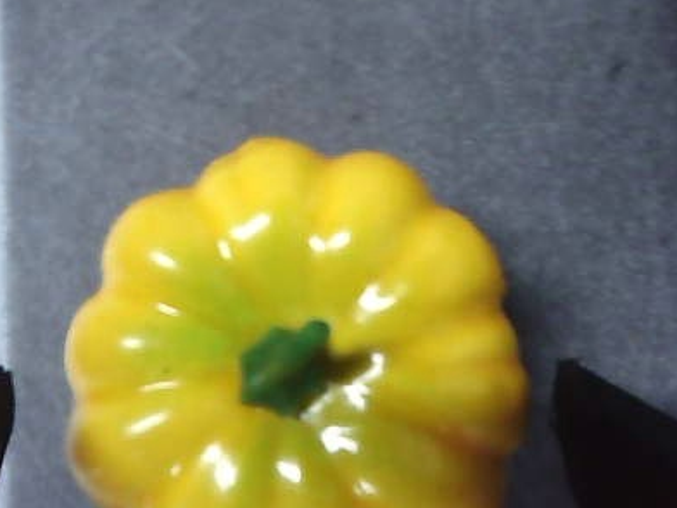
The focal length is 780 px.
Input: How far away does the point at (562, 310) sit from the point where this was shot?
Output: 0.172 m.
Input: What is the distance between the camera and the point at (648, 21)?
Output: 0.179 m.
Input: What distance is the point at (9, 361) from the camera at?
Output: 0.167 m.
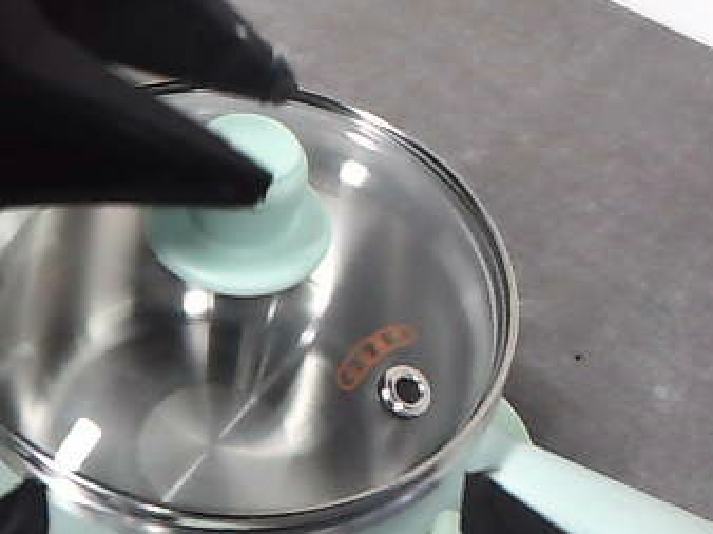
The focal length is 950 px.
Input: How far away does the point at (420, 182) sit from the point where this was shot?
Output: 0.281 m.
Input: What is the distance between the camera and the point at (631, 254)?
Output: 0.504 m.
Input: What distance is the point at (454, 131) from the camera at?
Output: 0.550 m.
